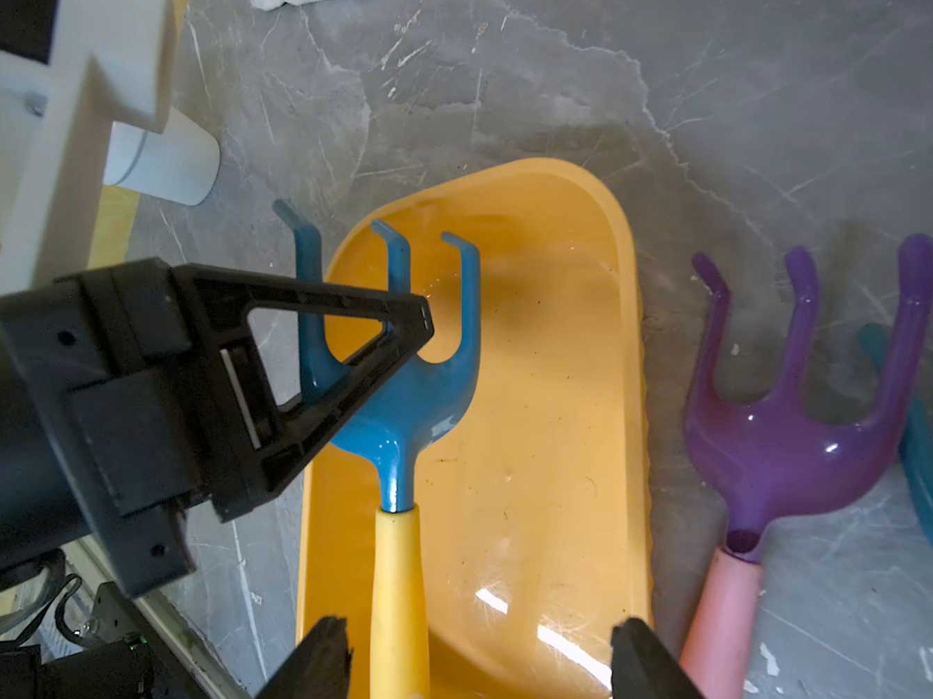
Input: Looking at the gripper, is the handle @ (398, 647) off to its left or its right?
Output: Left.
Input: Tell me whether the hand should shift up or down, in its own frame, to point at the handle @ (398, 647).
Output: Down.
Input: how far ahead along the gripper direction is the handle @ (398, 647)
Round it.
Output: ~5 centimetres.
